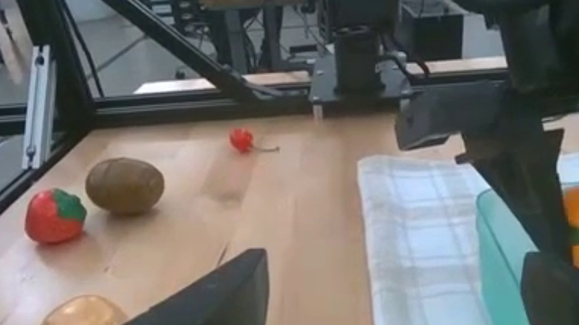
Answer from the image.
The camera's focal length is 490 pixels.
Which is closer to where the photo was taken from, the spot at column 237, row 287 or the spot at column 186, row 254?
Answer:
Going with the spot at column 237, row 287.
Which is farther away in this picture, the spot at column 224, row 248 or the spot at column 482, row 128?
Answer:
The spot at column 224, row 248 sits farther back.
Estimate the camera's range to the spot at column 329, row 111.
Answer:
Around 61.2 cm.
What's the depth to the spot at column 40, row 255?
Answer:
It's about 41.6 cm away.
